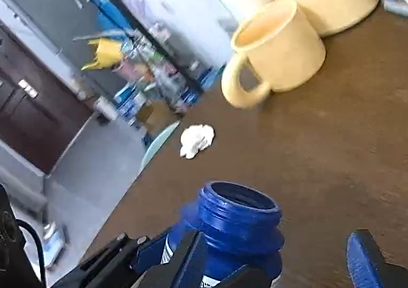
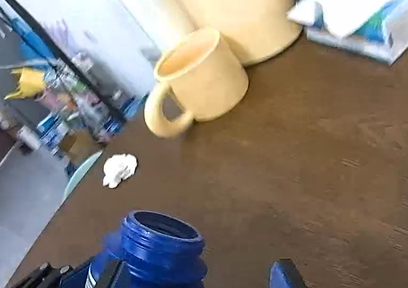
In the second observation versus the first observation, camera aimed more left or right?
right
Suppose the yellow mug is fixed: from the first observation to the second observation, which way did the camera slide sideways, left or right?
right
